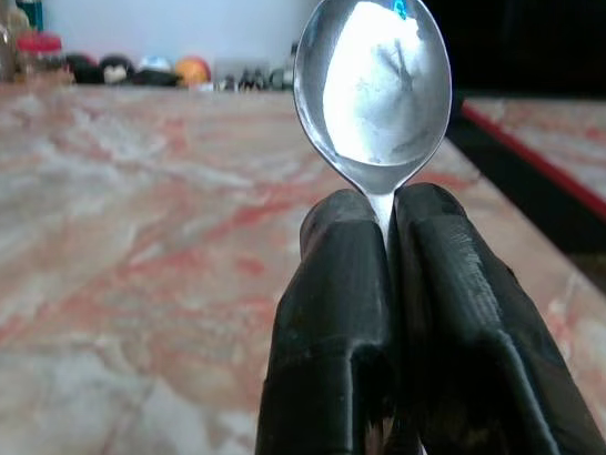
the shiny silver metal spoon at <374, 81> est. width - 1.8 inches
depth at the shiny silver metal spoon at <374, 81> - 4.5 inches
